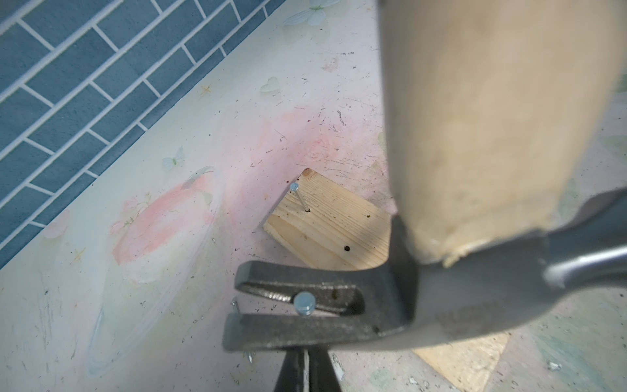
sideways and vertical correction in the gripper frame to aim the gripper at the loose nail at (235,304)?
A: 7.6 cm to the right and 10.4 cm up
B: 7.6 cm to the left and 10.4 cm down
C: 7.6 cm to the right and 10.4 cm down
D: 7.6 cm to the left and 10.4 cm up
B
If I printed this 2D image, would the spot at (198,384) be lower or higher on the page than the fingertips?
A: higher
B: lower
B
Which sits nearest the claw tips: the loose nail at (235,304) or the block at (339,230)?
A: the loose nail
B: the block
B
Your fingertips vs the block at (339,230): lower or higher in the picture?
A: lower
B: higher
A
